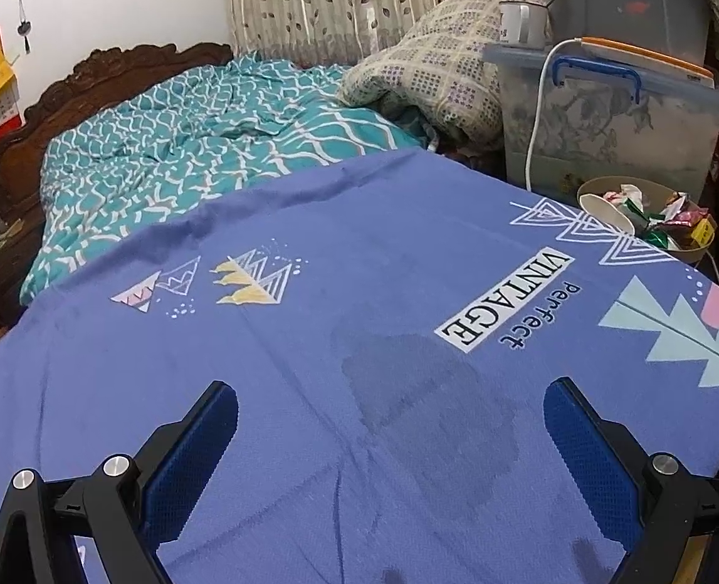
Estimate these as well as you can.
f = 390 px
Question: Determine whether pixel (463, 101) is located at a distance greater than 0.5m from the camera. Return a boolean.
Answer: true

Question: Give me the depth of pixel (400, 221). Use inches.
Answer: 18.3in

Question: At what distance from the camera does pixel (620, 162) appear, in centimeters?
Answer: 51.3cm

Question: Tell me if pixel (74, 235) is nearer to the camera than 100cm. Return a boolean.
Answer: true

